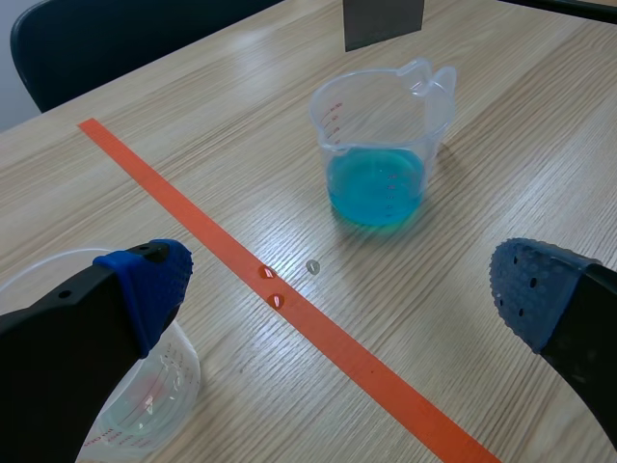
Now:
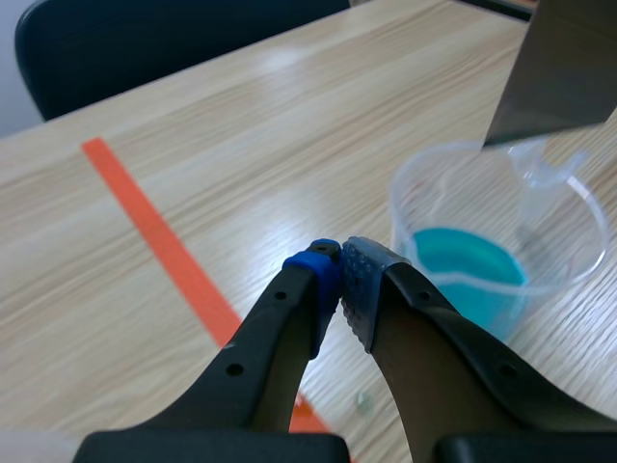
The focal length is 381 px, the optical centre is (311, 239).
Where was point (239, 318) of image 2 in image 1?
[220, 226]
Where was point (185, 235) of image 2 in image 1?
[172, 178]
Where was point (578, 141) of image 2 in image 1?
[485, 77]
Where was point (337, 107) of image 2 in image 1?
[290, 73]
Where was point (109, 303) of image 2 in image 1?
[118, 229]
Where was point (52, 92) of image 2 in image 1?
[48, 87]
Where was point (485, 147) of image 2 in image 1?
[348, 50]
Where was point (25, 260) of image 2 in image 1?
[48, 209]
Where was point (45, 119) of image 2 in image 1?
[42, 110]
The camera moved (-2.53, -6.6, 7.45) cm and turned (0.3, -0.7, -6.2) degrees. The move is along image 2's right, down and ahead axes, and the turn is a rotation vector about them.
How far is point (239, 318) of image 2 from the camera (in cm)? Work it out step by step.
Same point in image 1: (220, 226)
Lens distortion: small
Corrected for the turn = (220, 226) rotated by (-0.3, 0.7, 6.2) degrees = (227, 219)
Disparity in y = 219 - 318 = -99 px
Pixels from centre = 219 - 239 = -20 px
Depth = (focal length * move down - pixels from centre * move ahead) / disparity = (381 * (-6.6) - (-20) * 7.45) / (-99) = (-2514.6 - (-149)) / (-99) = -2365.6 / (-99) = 23.9 cm
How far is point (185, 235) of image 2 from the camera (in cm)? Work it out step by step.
Same point in image 1: (172, 178)
Lens distortion: small
Corrected for the turn = (172, 178) rotated by (-0.3, 0.7, 6.2) degrees = (185, 166)
Disparity in y = 166 - 235 = -69 px
Pixels from centre = 166 - 239 = -73 px
Depth = (focal length * move down - pixels from centre * move ahead) / disparity = (381 * (-6.6) - (-73) * 7.45) / (-69) = (-2514.6 - (-543.85)) / (-69) = -1970.75 / (-69) = 28.6 cm
